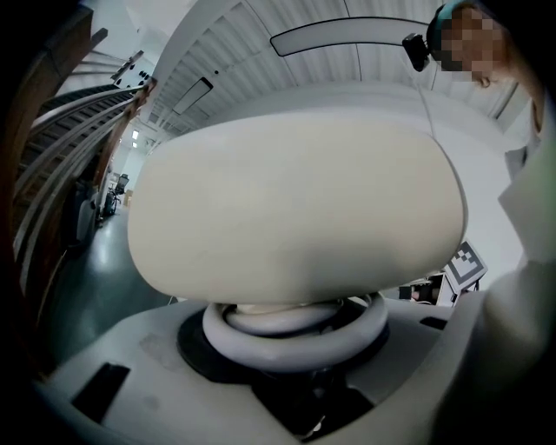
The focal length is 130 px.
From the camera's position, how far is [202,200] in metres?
0.042

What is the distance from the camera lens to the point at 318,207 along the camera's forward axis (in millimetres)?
41

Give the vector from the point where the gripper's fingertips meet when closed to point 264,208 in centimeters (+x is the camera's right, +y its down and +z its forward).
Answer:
(-1.3, -5.8, -6.8)

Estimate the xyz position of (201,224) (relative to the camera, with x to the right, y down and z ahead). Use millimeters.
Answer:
(-29, 1, 44)

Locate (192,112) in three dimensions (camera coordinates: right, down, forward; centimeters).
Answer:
(-168.7, -211.5, 181.9)

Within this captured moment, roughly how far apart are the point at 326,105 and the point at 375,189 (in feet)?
4.386

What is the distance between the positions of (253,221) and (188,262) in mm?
36

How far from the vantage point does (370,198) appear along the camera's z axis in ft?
0.132

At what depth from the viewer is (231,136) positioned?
0.041 meters

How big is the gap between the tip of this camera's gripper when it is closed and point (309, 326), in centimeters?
5.3

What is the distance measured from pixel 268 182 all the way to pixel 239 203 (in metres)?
0.012

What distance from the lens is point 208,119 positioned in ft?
6.628

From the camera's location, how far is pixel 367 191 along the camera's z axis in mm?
40

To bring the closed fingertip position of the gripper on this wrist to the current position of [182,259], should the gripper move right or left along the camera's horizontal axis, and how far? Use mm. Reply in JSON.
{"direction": "left", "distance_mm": 50}

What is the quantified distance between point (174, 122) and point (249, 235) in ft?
12.610

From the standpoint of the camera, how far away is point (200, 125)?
2079 mm

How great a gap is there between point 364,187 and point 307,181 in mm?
20

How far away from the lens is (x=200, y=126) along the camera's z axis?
208.5 cm

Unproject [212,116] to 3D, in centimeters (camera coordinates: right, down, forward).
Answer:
(-127.2, -200.5, 192.9)

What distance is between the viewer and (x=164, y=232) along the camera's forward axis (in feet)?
0.149

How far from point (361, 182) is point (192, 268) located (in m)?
0.075
